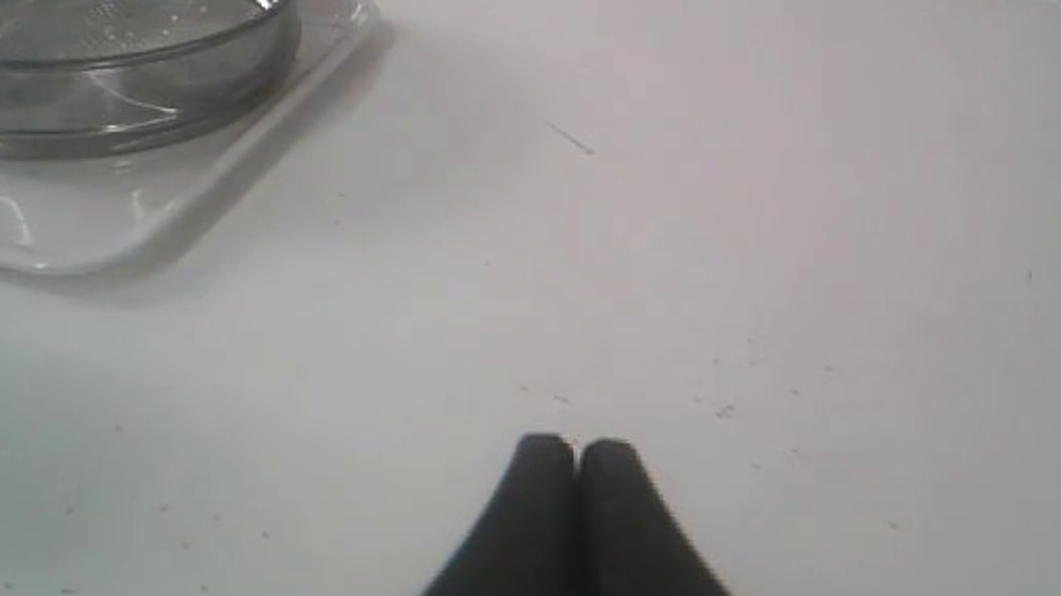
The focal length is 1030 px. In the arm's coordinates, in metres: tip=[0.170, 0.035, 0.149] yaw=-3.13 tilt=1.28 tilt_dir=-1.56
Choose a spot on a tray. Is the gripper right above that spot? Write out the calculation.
Tray: at (78, 226)
Where the gripper would land: below the picture
Gap right in the picture ≈ -0.190 m
Gap up in the picture ≈ 0.250 m
Picture right, in the arm's axes = (cos(yaw), sin(yaw)) = (cos(-3.13), sin(-3.13)) = (-1.000, -0.012)
Picture up, in the arm's axes = (-sin(yaw), cos(yaw)) = (0.012, -1.000)
Move = gap right * picture right + gap up * picture up = -0.190 * (-1.000, -0.012) + 0.250 * (0.012, -1.000) = (0.193, -0.248) m
New position = tip + move = (0.170, 0.035) + (0.193, -0.248) = (0.363, -0.213) m
Distance to move = sqrt(0.193^2 + (-0.248)^2) = 0.314 m
Lined up (within 0.02 m)? 0.314 >= 0.02, so no
